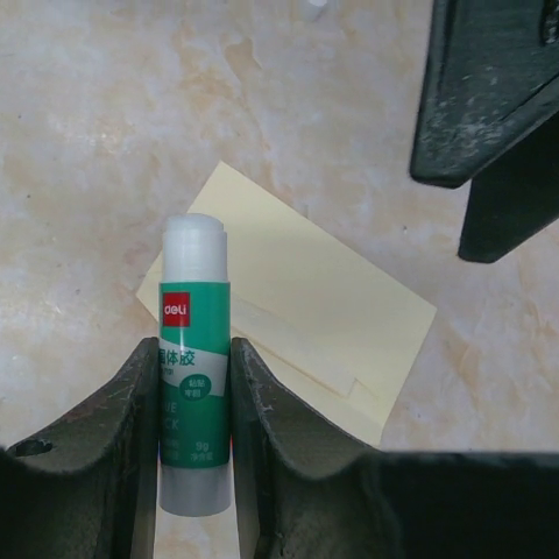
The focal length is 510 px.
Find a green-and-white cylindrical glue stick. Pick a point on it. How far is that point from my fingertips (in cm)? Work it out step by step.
Where the fingertips would meet: pixel (198, 352), depth ~ 14.9 cm
Green-and-white cylindrical glue stick: pixel (196, 492), depth ~ 12.5 cm
Forward = object depth - fingertip depth = 12.5 - 14.9 = -2.4 cm
Right of the fingertips ~ 0.0 cm
Down from the fingertips ~ 3.2 cm
Distance = sqrt(forward**2 + right**2 + down**2) = sqrt((-2.4)**2 + 0.0**2 + 3.2**2) = 4.0 cm
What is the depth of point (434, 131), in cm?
11.3
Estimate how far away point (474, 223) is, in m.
0.190
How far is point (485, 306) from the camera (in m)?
0.438
